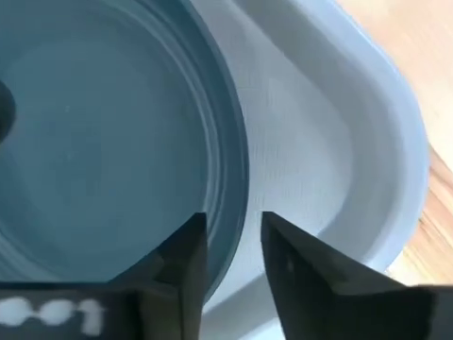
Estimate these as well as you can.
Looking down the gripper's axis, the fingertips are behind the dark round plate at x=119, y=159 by 5.1 cm.
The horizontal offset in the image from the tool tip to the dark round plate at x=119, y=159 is 5.6 cm left.
